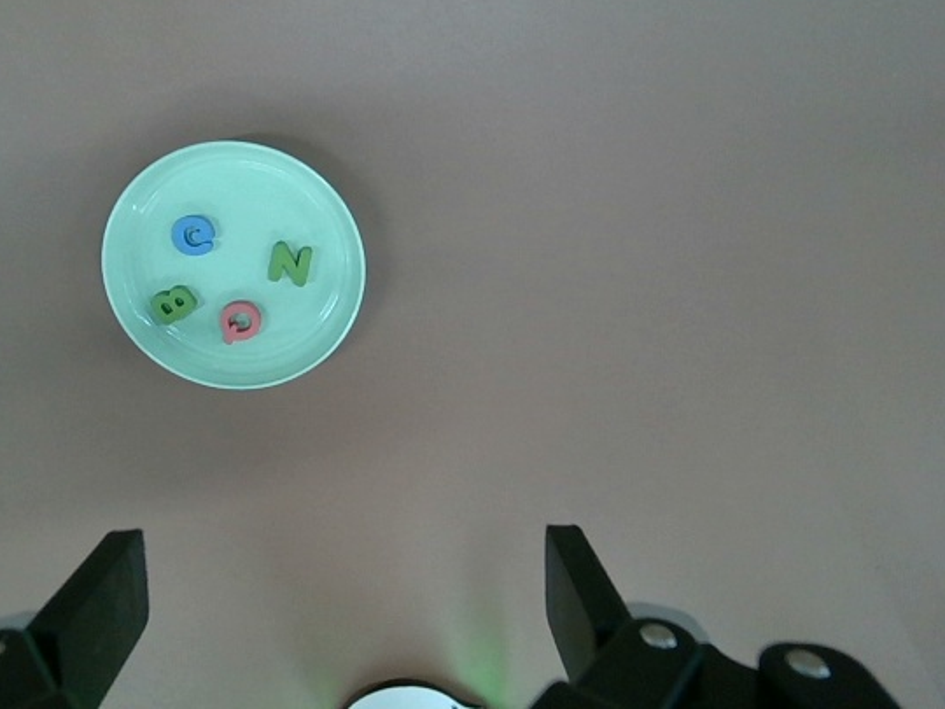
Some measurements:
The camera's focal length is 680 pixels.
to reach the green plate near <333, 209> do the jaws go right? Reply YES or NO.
NO
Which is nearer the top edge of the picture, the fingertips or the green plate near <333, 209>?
the green plate near <333, 209>
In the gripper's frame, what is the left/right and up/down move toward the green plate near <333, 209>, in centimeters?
left 3.0, up 8.1
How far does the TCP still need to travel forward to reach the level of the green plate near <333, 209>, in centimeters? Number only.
36.9
